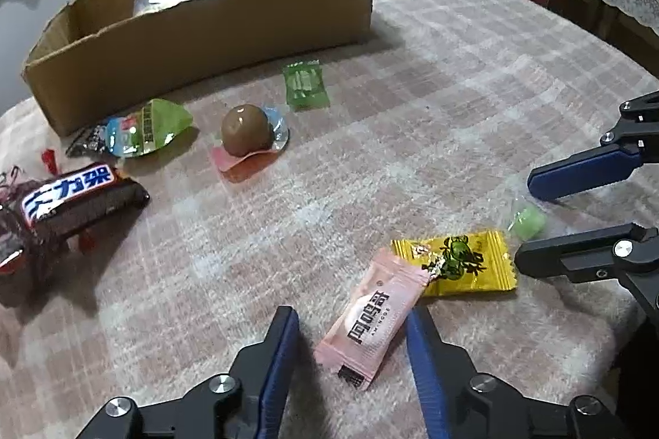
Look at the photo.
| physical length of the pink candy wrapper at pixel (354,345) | 1.9 in |
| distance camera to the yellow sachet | 5.2 in |
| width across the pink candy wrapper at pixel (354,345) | 0.8 in |
